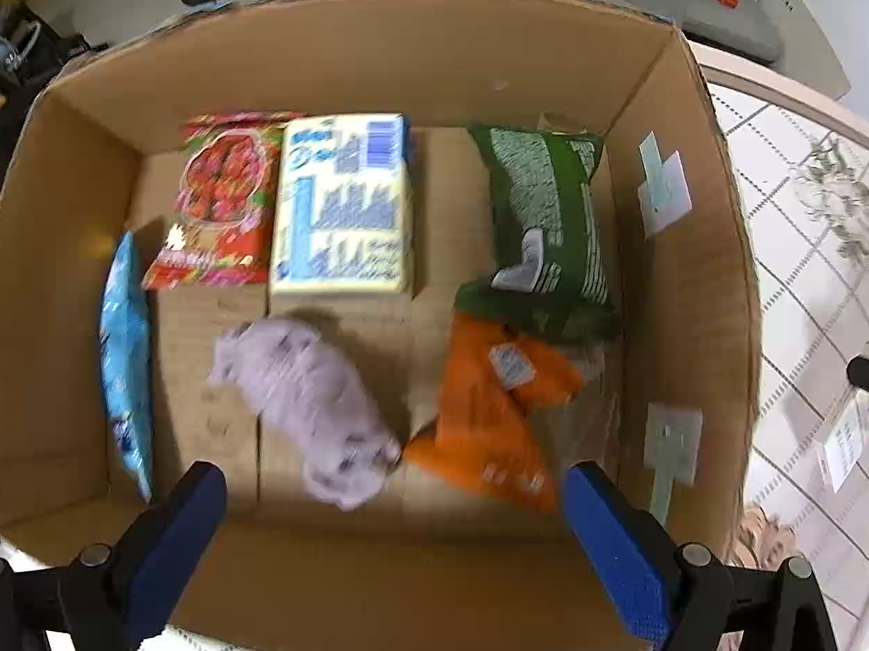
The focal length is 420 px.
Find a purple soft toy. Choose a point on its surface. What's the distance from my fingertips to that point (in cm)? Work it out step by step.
Where the fingertips would meet: pixel (388, 447), depth ≈ 13.1 cm
Purple soft toy: pixel (313, 404), depth ≈ 18.2 cm
Ahead = object depth - fingertip depth = 18.2 - 13.1 = 5.1 cm
Right of the fingertips ≈ -3.3 cm
Down from the fingertips ≈ -0.6 cm
Total distance = √(ahead² + right² + down²) = √(5.1² + (-3.3)² + (-0.6)²) = 6.1 cm
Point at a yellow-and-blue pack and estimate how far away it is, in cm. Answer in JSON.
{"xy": [344, 210], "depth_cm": 18.4}
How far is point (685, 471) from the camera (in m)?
0.136
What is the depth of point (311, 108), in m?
0.207
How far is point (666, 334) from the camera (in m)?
0.161
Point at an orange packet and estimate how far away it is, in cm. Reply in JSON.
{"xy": [493, 411], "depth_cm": 16.0}
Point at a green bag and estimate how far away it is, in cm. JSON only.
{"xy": [548, 231], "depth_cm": 16.5}
